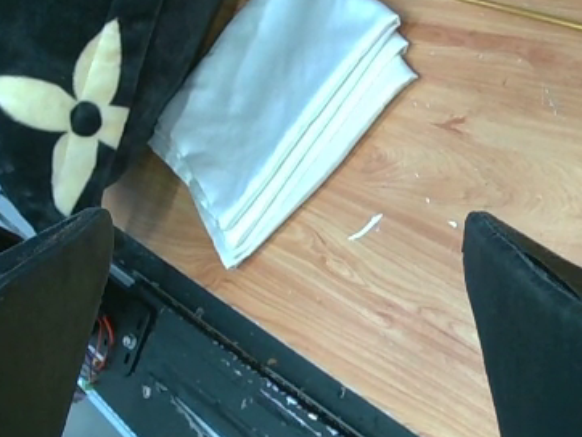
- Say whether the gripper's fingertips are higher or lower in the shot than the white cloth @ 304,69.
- In the shot, the gripper's fingertips appear lower than the white cloth @ 304,69.
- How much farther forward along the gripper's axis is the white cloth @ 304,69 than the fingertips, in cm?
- About 30.8 centimeters along the axis.
